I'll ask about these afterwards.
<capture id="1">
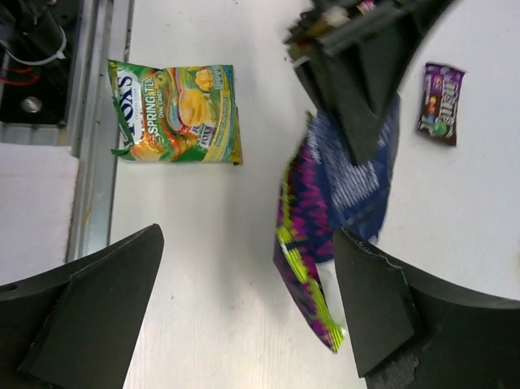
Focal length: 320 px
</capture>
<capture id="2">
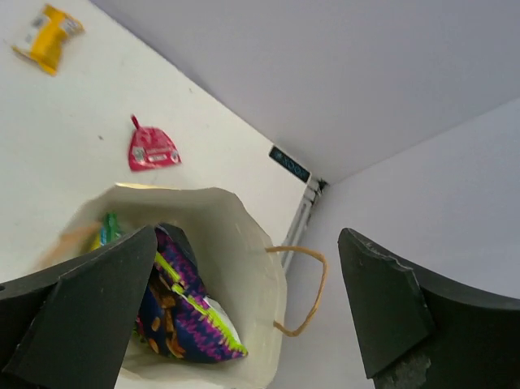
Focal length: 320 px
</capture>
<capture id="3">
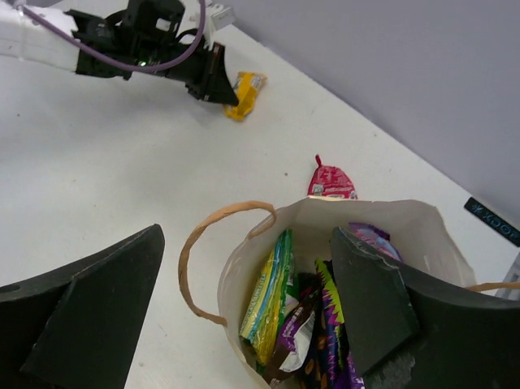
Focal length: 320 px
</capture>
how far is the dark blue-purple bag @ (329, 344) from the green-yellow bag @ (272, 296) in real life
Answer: Just about 6.8 centimeters.
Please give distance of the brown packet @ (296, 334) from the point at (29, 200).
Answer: My estimate is 50.3 centimeters.
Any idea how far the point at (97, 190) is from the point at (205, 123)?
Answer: 23.3 centimeters or so.
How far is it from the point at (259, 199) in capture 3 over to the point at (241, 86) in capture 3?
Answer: Around 22.8 centimeters.
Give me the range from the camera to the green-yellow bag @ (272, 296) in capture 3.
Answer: 31.5 centimeters, roughly.
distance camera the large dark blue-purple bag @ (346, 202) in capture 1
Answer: I'd estimate 21.8 centimeters.
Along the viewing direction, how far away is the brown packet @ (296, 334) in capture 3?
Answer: Somewhere near 30.3 centimeters.
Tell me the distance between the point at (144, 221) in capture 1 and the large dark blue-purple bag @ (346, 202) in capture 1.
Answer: My estimate is 23.5 centimeters.
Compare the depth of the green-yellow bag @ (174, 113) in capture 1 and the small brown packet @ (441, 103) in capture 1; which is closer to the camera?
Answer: I'd say the green-yellow bag.
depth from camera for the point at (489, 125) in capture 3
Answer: I'd estimate 48.9 centimeters.
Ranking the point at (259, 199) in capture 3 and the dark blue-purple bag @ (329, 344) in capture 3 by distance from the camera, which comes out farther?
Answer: The point at (259, 199) in capture 3 is further away.
